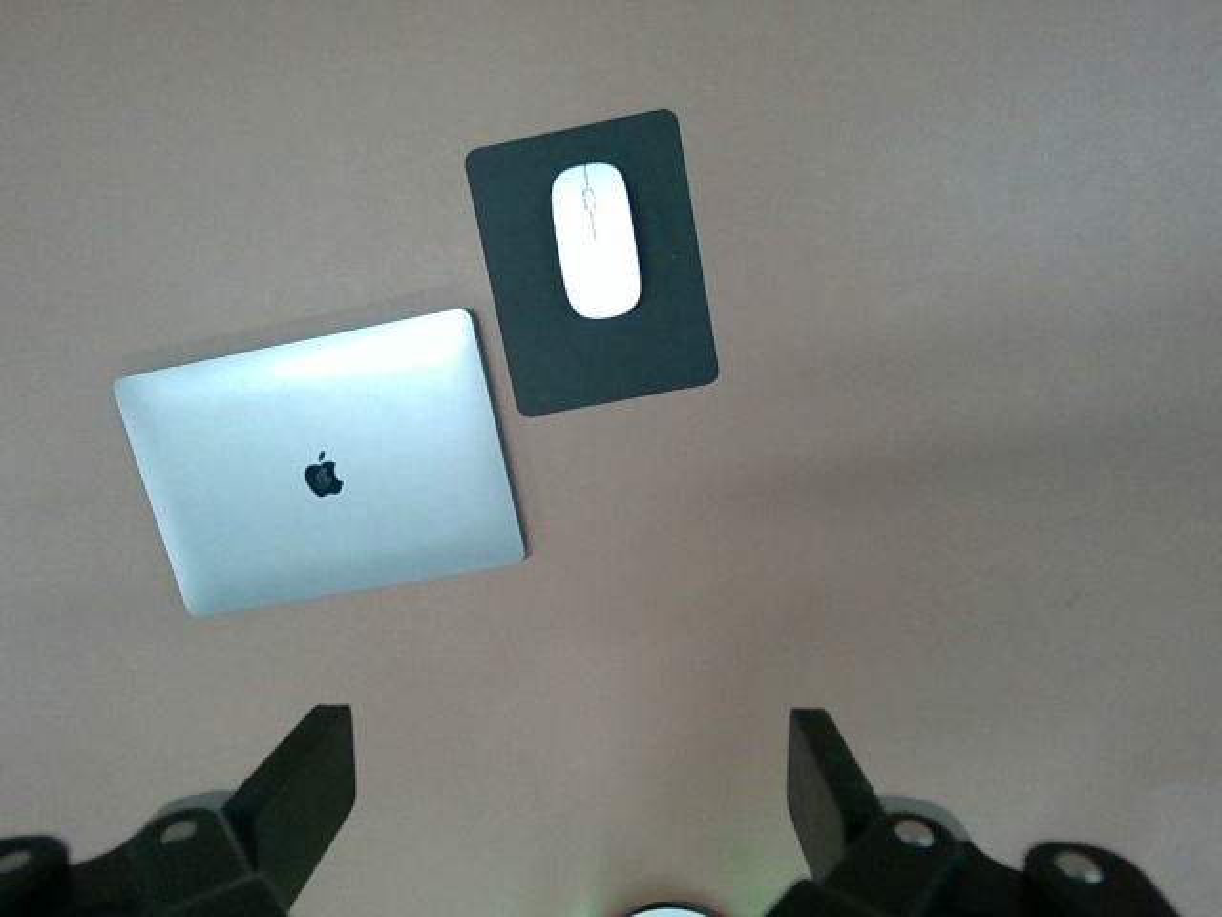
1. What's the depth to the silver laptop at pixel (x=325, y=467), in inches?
24.0in.
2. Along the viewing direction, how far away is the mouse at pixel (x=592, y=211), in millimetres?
548mm.
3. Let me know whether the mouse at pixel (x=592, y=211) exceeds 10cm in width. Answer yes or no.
No.
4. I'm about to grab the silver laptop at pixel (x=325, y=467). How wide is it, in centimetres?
21.2cm.
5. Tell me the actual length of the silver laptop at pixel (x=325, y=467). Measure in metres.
0.306m.
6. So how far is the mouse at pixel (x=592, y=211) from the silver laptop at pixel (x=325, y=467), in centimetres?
29.9cm.
